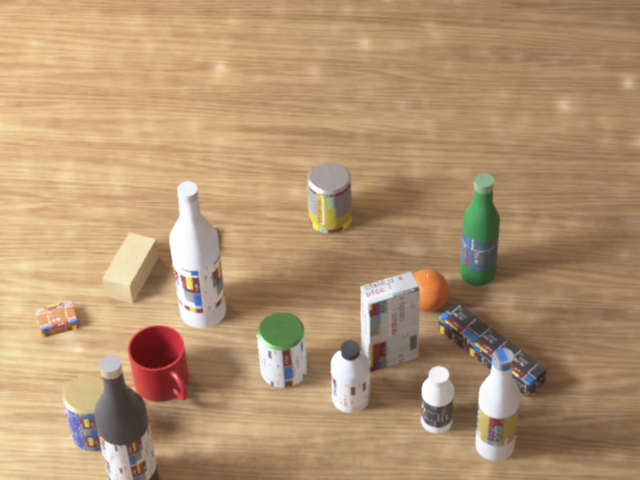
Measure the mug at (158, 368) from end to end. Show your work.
True size: about 12.2 cm
Endpoints: (152, 325), (164, 401)
Size in pixels = sqrt((164 - 152)^2 + (401 - 325)^2) = 77 px
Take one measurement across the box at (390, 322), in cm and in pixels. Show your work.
True size: about 9.1 cm
Endpoints: (361, 322), (418, 322)
Size in pixels = 418 - 361 = 57 px
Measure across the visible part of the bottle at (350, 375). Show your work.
True size: about 5.6 cm
Endpoints: (332, 377), (368, 375)
Size in pixels = sqrt((368 - 332)^2 + (377 - 375)^2) = 36 px
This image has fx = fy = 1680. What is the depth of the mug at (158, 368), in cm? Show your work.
Distance = focal length * true size / size in pixels = 1680 * 12.2 / 77 = 266.2 cm
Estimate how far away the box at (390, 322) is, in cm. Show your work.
Distance = focal length * true size / size in pixels = 1680 * 9.1 / 57 = 268.2 cm
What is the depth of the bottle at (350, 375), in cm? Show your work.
Distance = focal length * true size / size in pixels = 1680 * 5.6 / 36 = 261.3 cm
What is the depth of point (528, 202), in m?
2.930
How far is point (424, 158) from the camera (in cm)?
300.5
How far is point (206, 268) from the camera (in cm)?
266.0
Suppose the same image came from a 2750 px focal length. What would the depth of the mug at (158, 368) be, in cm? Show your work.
Distance = focal length * true size / size in pixels = 2750 * 12.2 / 77 = 435.7 cm
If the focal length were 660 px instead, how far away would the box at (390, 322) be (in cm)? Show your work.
Distance = focal length * true size / size in pixels = 660 * 9.1 / 57 = 105.4 cm
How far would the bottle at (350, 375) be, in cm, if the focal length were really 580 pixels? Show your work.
Distance = focal length * true size / size in pixels = 580 * 5.6 / 36 = 90.2 cm
